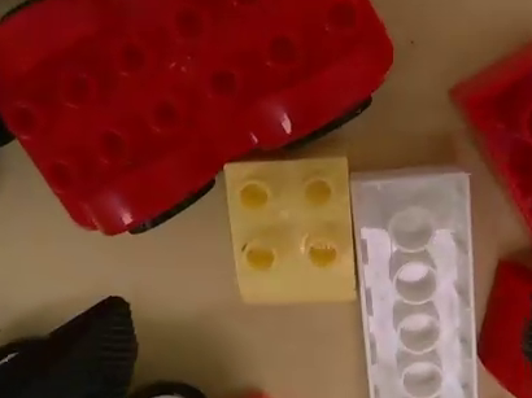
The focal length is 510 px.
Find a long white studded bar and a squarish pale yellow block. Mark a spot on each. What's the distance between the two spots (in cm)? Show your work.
Long white studded bar: at (417, 302), depth ≈ 14.1 cm
Squarish pale yellow block: at (292, 231), depth ≈ 13.3 cm
Offset in the image plane ≈ 4.0 cm
Depth offset = 14.1 - 13.3 = 0.8 cm
Total distance = √(offset in the image plane² + depth offset²) = √(4.0² + 0.8²) = 4.1 cm
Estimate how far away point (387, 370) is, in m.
0.15
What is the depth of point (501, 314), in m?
0.15
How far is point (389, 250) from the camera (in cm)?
13.8
